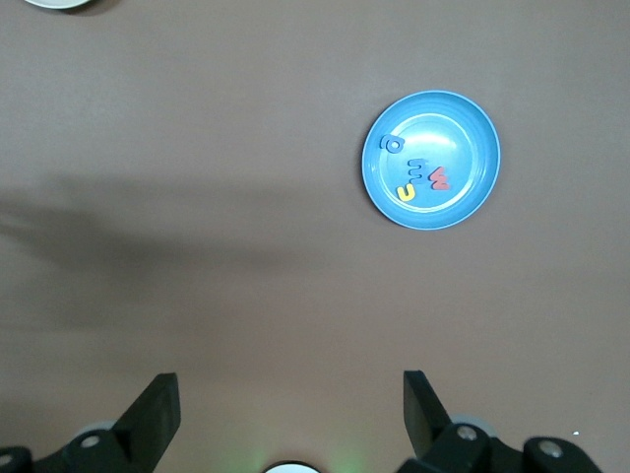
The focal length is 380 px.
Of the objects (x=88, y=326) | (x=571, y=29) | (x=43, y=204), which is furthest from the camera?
(x=88, y=326)

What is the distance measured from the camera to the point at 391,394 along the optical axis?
2.139 feet

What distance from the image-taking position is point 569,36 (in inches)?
20.46

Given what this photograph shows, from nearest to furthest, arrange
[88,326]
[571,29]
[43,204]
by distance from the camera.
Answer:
[571,29], [43,204], [88,326]

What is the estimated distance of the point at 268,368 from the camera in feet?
2.127

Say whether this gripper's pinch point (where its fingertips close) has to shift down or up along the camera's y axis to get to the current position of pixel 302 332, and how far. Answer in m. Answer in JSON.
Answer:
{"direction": "down", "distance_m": 0.097}

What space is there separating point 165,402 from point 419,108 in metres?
0.509

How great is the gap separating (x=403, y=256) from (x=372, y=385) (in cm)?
23.2

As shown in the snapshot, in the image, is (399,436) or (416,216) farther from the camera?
(399,436)

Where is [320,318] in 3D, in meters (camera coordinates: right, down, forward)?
(0.005, 0.132, 0.627)

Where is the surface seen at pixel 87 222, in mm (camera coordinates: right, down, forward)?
(-367, -25, 603)

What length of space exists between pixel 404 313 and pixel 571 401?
33.5 centimetres

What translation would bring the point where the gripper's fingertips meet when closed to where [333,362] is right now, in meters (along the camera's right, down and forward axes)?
(0.038, 0.150, 0.479)

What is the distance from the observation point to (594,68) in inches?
20.77

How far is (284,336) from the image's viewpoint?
635mm

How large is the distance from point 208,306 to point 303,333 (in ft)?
0.538

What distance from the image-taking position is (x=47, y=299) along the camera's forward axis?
0.633 metres

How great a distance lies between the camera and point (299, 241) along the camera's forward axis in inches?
23.60

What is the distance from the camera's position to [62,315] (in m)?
0.640

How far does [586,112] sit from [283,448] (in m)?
0.731

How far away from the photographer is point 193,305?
629mm

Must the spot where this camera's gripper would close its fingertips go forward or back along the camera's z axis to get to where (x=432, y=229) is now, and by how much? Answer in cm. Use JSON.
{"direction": "forward", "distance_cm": 40.0}

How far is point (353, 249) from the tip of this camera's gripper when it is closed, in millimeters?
443

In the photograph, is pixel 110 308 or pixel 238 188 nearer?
pixel 238 188

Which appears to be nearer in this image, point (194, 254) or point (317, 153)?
point (317, 153)

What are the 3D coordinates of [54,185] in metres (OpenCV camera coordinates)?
(-0.411, -0.082, 0.591)

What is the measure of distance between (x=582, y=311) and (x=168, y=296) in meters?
0.674
